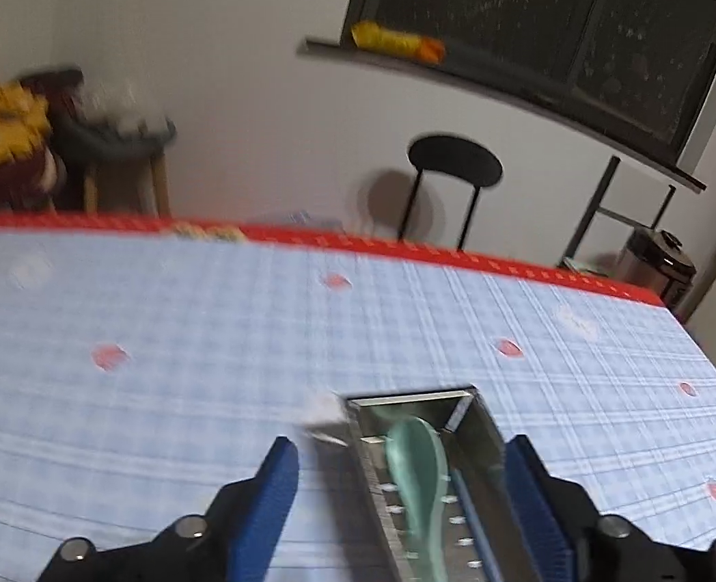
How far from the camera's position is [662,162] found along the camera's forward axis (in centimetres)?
121.7

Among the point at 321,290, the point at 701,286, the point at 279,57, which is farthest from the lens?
the point at 701,286

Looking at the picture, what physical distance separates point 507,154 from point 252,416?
1.174 m

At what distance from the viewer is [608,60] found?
1126 millimetres

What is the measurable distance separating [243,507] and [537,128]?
1.328 m

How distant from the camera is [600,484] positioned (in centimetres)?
26.7

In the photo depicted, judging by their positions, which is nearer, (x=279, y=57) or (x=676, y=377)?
(x=676, y=377)

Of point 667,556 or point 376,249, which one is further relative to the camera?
point 376,249

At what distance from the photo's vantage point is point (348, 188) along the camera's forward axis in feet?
4.008

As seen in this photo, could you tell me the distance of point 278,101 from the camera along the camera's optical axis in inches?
41.23

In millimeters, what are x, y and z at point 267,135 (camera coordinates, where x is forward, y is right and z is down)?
(1097, -255, -434)

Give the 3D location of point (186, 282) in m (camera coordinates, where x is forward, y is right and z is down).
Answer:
(0.375, -0.161, -0.011)

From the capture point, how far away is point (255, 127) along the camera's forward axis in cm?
107.9

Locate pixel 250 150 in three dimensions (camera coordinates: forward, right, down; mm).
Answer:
(1115, -305, -398)

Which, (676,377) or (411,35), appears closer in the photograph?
(676,377)

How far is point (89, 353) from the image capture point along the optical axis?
280 mm

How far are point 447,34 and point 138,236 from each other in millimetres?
1073

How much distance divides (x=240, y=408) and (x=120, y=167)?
925 millimetres

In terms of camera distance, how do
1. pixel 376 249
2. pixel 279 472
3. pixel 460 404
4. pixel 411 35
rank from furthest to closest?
pixel 411 35 > pixel 376 249 > pixel 460 404 > pixel 279 472

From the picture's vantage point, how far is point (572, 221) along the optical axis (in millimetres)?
1351

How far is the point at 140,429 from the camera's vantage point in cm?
24.0

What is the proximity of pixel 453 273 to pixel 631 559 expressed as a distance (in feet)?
1.450

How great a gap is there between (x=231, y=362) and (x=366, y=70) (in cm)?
97.1
